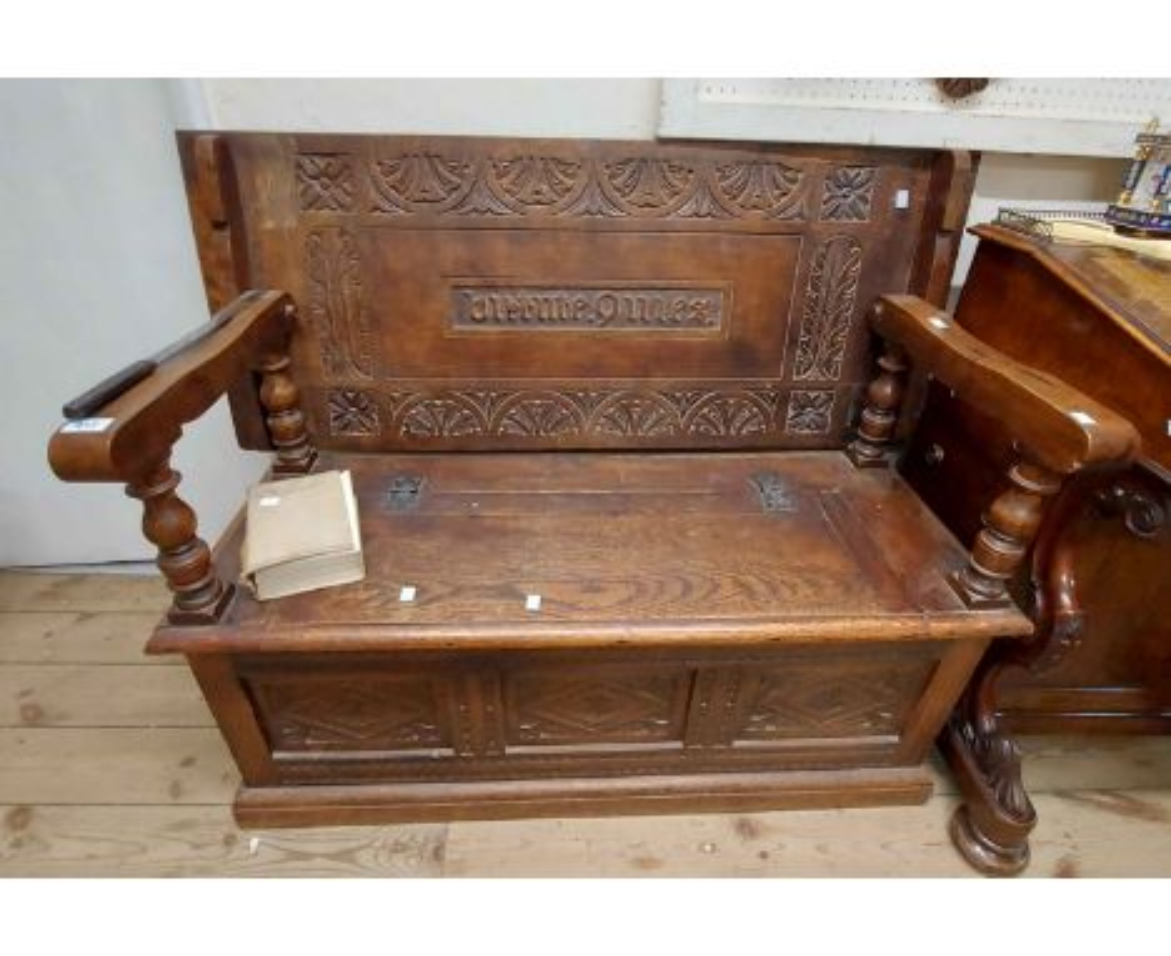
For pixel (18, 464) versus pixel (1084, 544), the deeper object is pixel (18, 464).
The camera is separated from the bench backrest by 95.3 centimeters.
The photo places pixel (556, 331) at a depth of 97.6 centimeters.
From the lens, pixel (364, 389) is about 99.0 centimeters away.
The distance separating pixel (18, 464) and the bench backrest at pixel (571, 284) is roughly 88.1 centimeters.
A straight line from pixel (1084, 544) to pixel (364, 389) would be 85.2 centimeters long.
